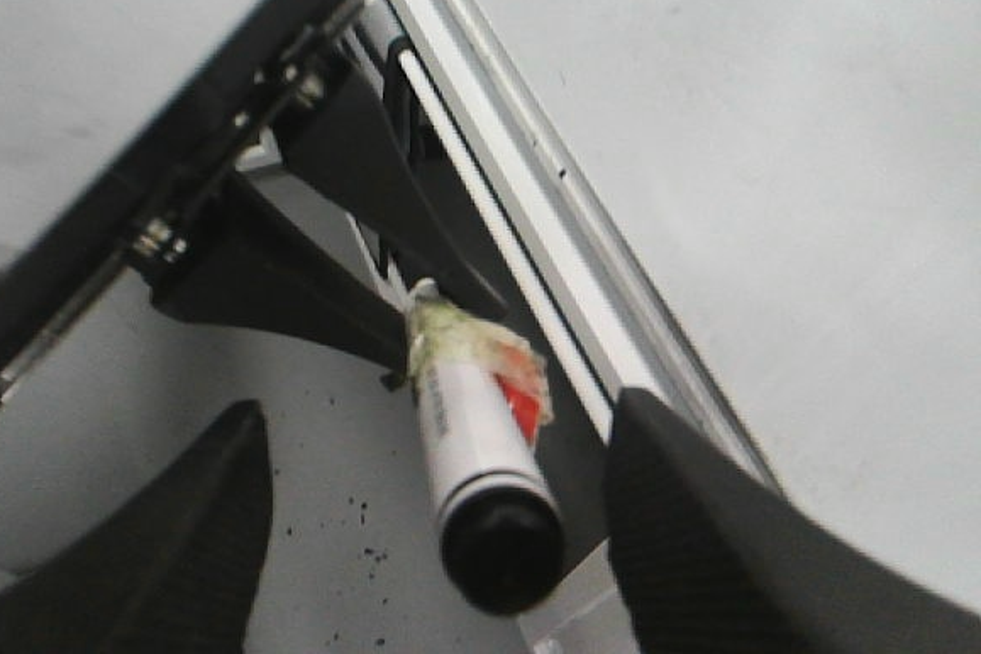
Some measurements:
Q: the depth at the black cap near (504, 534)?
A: 3.8 inches
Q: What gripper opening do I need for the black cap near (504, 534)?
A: 0.6 inches
